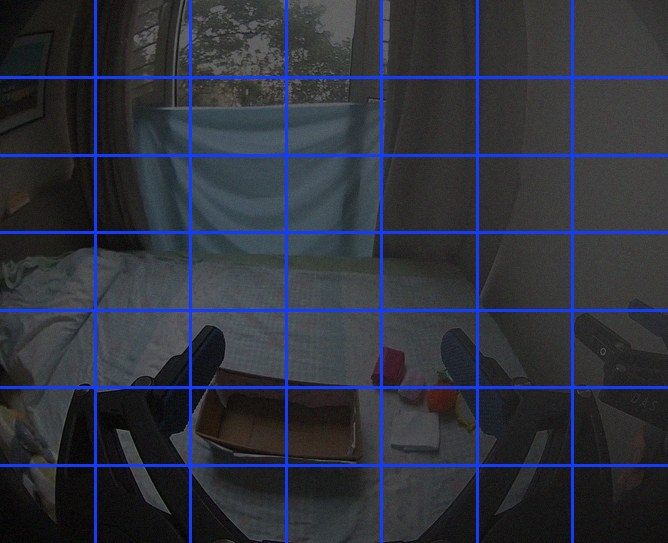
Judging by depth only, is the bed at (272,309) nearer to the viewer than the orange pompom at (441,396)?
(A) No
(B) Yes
(A)
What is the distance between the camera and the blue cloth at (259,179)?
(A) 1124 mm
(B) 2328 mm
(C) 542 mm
(A)
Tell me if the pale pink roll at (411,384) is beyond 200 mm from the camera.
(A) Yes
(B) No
(A)
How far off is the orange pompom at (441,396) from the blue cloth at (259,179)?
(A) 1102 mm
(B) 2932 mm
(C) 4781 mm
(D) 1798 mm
(A)
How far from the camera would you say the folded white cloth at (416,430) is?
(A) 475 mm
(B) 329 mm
(A)
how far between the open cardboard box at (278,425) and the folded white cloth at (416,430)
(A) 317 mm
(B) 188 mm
(A)
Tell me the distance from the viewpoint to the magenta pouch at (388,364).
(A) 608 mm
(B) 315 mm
(A)
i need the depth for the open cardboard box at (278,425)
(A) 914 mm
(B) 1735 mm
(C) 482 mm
(C)
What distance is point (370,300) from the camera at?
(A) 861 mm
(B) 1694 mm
(A)
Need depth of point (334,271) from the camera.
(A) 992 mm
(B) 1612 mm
(A)
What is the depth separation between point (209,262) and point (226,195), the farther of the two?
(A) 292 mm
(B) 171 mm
(B)
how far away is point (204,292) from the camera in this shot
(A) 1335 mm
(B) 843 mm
(B)
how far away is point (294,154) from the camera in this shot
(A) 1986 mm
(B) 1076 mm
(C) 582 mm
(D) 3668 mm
(B)
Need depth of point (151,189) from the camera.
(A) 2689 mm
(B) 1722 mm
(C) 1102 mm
(C)
